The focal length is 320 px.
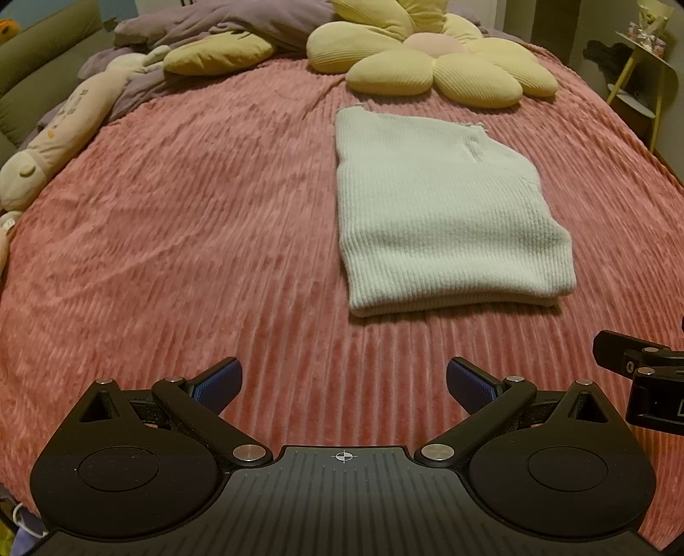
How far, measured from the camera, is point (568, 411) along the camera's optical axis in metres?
0.067

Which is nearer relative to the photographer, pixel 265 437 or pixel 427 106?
pixel 265 437

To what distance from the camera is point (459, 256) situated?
0.802ft

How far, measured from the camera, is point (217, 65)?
586mm

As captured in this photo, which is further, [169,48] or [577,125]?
[169,48]

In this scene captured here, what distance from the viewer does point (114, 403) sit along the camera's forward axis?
0.069 meters

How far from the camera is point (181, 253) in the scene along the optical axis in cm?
31.4

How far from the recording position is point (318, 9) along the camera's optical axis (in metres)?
0.545

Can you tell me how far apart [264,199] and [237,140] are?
0.525 feet

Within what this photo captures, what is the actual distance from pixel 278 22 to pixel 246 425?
818mm

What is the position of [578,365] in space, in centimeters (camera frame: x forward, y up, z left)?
(20.8, -6.9, -19.7)

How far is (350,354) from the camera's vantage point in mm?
234

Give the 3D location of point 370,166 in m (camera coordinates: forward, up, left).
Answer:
(0.297, 0.114, -0.027)

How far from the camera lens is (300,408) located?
21.3 cm

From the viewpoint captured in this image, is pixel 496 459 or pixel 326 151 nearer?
pixel 496 459

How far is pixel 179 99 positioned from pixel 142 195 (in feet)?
1.290

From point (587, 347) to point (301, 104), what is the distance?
1.710 feet
